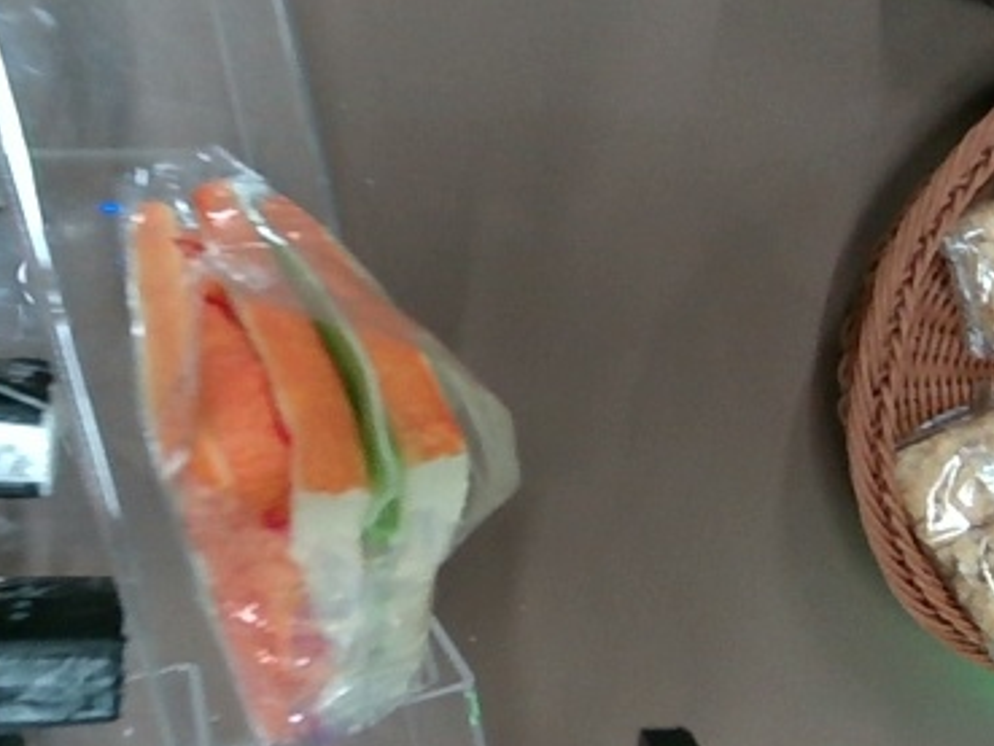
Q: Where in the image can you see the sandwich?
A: (303, 467)
